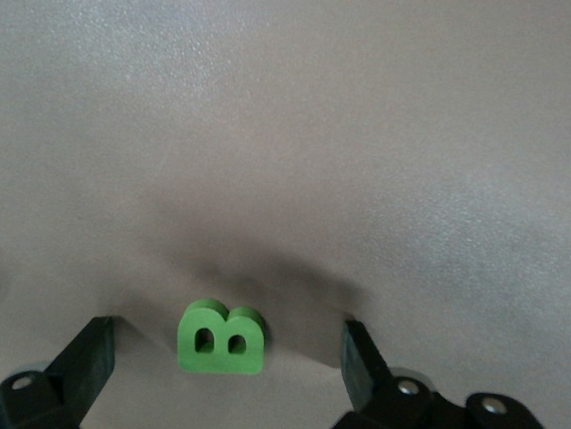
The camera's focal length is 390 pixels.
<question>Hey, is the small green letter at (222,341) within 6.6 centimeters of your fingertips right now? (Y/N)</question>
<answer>Y</answer>
